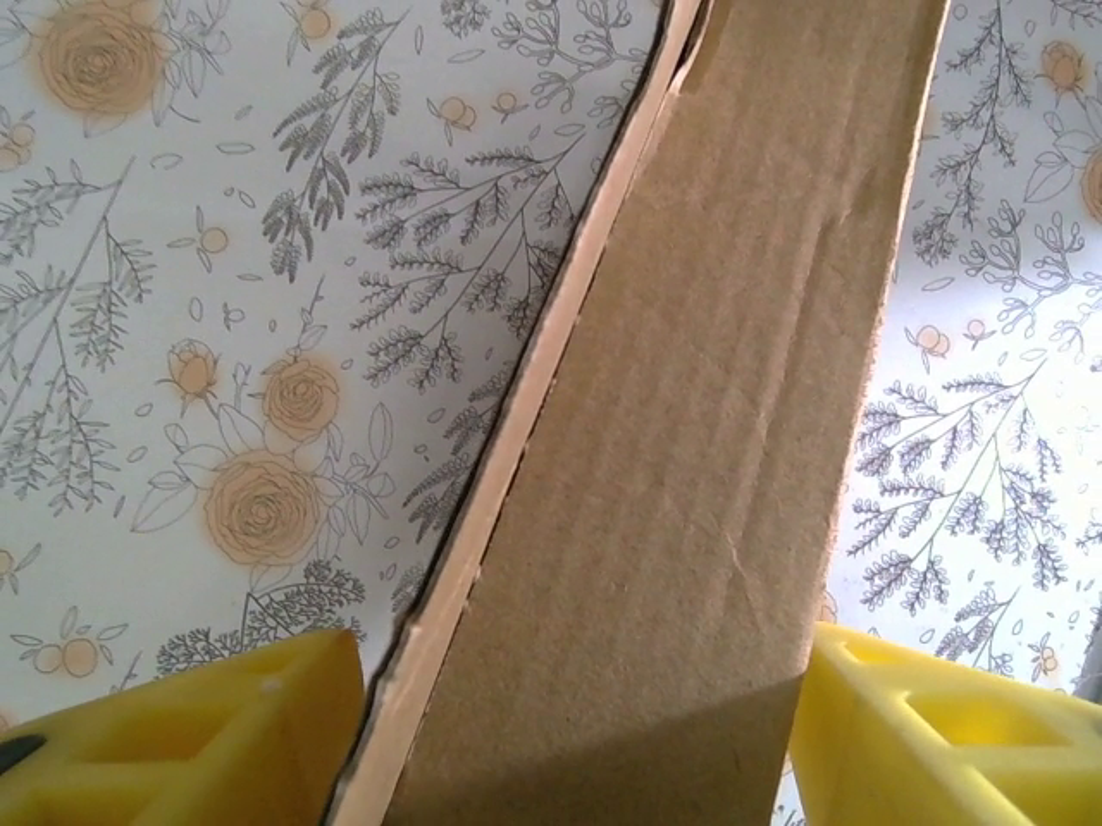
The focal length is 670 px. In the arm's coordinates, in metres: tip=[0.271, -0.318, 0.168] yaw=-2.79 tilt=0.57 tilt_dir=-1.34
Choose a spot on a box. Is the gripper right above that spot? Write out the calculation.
Box: at (610, 678)
Spot straight below the gripper: (569, 659)
Gap right in the picture ≈ 0.003 m
Gap up in the picture ≈ 0.002 m
Picture right, in the arm's axes = (cos(yaw), sin(yaw)) = (cos(-2.79), sin(-2.79)) = (-0.939, -0.344)
Picture up, in the arm's axes = (-sin(yaw), cos(yaw)) = (0.344, -0.939)
Move = gap right · picture right + gap up · picture up = 0.003 · (-0.939, -0.344) + 0.002 · (0.344, -0.939) = (-0.002, -0.003) m
Goal = tip + move = (0.271, -0.318) + (-0.002, -0.003) = (0.269, -0.321) m
Length of the move = √((-0.002)² + (-0.003)²) = 0.004 m
Lined up (within 0.02 m)? 0.004 < 0.02, so yes
